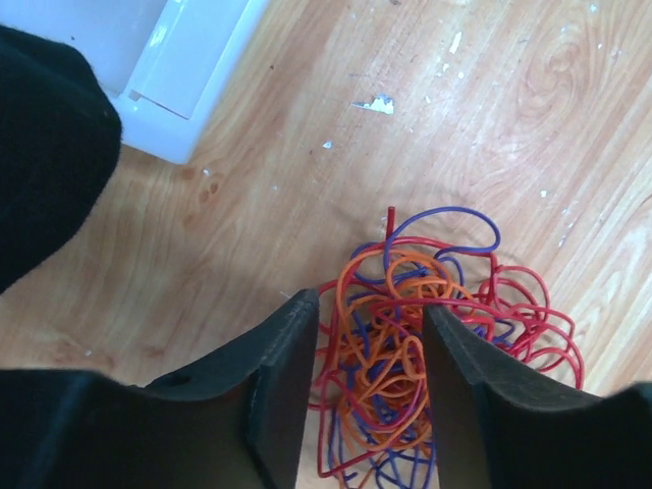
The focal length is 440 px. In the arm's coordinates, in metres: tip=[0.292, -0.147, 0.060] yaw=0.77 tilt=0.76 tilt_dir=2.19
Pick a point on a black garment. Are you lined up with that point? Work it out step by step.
Black garment: pixel (44, 111)
Spot straight below the gripper: (357, 279)
Error right in the image ~ -0.057 m
Error up in the image ~ 0.049 m
Image right, in the arm's axes = (cos(yaw), sin(yaw)) = (cos(0.77), sin(0.77)) = (0.718, 0.696)
Image up, in the arm's axes = (-sin(yaw), cos(yaw)) = (-0.696, 0.718)
Move = error right * image right + error up * image up = -0.057 * (0.718, 0.696) + 0.049 * (-0.696, 0.718) = (-0.075, -0.004) m
New position = tip + move = (0.292, -0.147) + (-0.075, -0.004) = (0.217, -0.151) m
Distance to move = sqrt((-0.075)**2 + (-0.004)**2) = 0.075 m
Lined up (within 0.02 m)? 0.075 >= 0.02, so no
